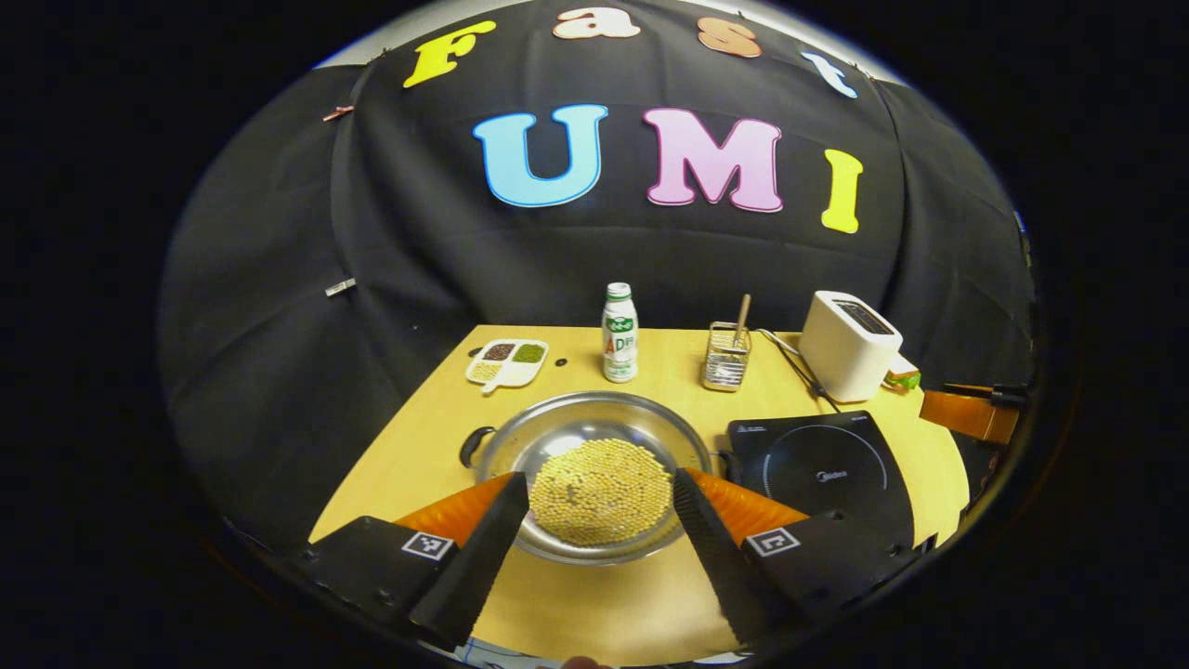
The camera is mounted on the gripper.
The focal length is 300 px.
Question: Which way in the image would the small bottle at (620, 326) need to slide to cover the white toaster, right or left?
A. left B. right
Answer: B. right

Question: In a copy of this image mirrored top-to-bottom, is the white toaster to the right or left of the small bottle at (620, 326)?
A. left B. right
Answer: B. right

